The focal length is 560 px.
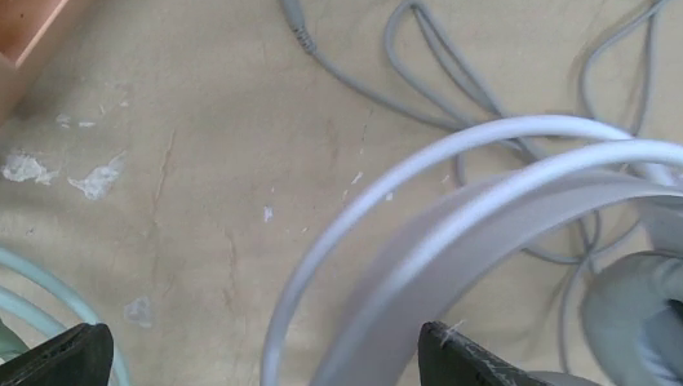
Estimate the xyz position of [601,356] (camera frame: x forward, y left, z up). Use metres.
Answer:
(0.248, -0.114, -0.072)

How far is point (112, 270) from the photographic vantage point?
27.1 centimetres

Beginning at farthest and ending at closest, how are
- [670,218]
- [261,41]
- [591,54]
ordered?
[591,54] > [261,41] > [670,218]

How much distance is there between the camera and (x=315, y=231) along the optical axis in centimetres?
30.9

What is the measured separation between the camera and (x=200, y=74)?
0.922 feet

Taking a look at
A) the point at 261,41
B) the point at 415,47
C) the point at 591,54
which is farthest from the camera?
the point at 591,54

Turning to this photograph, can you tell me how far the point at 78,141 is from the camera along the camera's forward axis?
0.26 metres

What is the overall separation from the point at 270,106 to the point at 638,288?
18.8 centimetres

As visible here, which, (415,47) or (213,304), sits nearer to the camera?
(213,304)

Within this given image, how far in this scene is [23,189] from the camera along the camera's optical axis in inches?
10.01

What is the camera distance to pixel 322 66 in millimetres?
304

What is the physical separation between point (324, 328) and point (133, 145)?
14.5 cm

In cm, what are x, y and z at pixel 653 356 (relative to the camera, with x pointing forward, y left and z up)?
(23.1, -12.7, -6.7)

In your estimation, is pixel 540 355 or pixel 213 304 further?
pixel 540 355

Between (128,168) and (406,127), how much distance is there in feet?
0.50

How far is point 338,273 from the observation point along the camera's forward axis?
0.32m

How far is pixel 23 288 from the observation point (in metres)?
0.26

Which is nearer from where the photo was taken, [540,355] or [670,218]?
[670,218]

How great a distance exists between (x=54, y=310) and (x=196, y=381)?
83 mm

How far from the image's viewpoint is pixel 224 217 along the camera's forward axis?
0.951ft

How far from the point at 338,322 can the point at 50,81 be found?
0.19 metres

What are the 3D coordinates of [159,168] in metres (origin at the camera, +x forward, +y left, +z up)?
(0.276, 0.093, 0.012)

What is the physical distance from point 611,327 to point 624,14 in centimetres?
22.3
